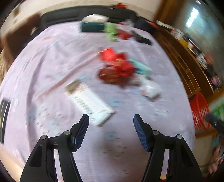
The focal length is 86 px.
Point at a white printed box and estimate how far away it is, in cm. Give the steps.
Location: (89, 103)
Opposite edges: (79, 109), (95, 93)
Size in pixels = √((95 - 79)² + (109 - 93)²) = 23 px
Real size ≈ 5.3 cm
Depth = focal length · real size / size in pixels = 86 · 5.3 / 23 = 19.8 cm
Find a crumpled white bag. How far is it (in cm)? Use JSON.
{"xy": [150, 89], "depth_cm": 21.1}
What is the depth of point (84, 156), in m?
0.139
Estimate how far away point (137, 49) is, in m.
0.353
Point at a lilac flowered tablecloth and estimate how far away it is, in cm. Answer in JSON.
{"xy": [42, 78], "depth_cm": 20.2}
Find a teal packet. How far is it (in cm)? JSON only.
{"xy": [141, 68], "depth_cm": 22.5}
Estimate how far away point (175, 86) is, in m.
0.291
